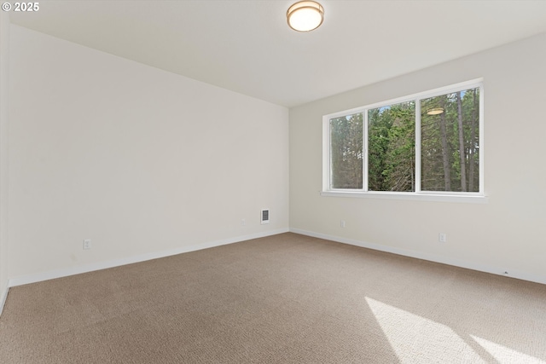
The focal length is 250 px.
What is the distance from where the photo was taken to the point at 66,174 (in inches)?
115

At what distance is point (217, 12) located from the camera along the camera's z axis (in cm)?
238

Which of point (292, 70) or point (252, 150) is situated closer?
point (292, 70)

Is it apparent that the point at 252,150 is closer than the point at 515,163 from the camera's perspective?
No

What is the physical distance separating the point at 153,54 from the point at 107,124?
1045 mm

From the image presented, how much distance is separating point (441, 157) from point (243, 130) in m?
3.17

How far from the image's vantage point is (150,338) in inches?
69.2

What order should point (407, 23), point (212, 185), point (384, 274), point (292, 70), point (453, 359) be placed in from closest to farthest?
point (453, 359)
point (407, 23)
point (384, 274)
point (292, 70)
point (212, 185)

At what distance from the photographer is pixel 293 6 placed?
2.26 metres

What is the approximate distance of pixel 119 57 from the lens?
328cm

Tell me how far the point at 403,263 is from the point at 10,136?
4705 mm

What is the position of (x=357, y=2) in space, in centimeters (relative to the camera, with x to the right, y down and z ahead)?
(74, -158, 224)

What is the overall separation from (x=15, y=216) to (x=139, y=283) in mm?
1432

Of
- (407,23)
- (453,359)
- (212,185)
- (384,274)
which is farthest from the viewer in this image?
(212,185)

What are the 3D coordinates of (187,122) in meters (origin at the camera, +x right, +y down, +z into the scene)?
(-1.33, -0.93, 3.95)

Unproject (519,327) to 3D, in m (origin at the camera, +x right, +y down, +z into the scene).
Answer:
(1.81, 1.08, 1.88)

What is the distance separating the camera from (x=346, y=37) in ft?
9.06

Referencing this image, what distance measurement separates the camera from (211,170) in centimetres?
424

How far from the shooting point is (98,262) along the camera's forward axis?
3.11 meters

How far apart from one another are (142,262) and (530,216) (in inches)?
183

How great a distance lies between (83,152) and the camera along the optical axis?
119 inches

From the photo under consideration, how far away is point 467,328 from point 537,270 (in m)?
1.64

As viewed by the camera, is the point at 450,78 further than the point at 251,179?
No
